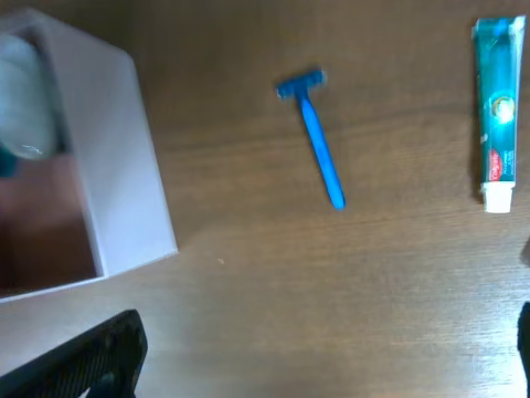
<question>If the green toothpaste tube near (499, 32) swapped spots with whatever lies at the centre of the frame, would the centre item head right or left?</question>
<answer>right</answer>
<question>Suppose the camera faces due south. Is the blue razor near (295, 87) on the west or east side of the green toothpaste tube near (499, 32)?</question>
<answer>east</answer>
